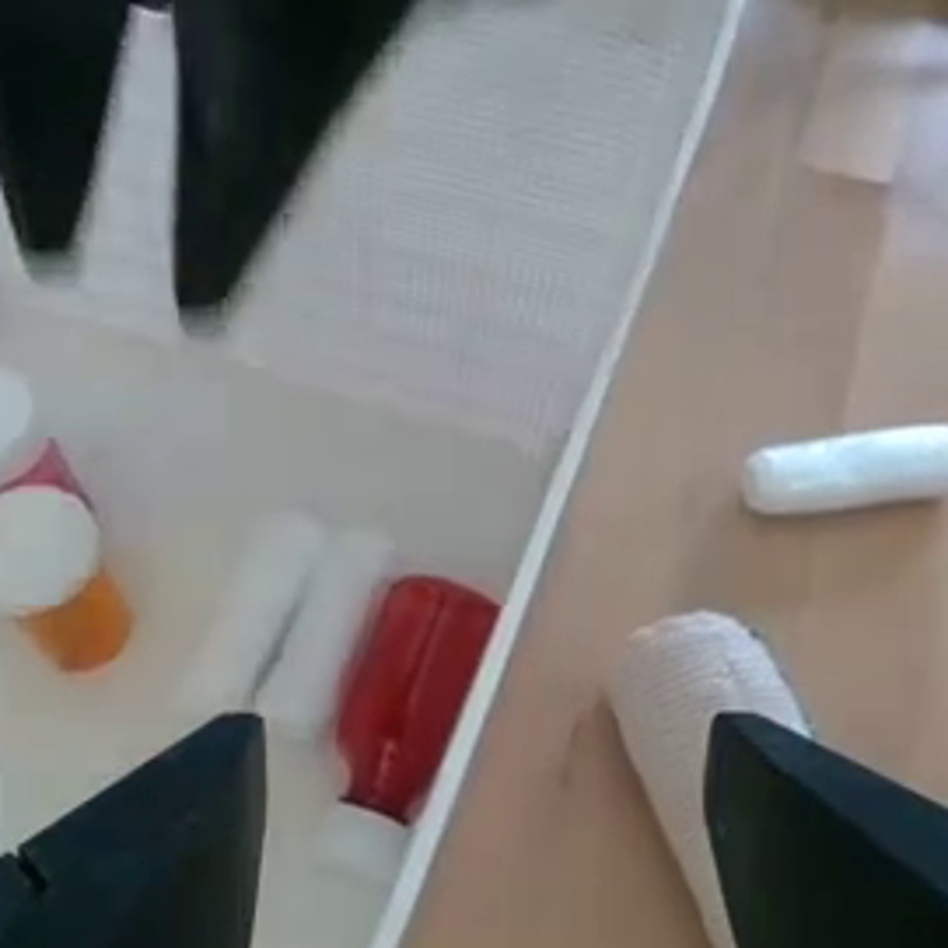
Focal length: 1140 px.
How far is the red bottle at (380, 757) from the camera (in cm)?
40.5
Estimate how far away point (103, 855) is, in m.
0.07
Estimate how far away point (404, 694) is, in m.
0.40
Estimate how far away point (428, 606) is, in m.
0.41
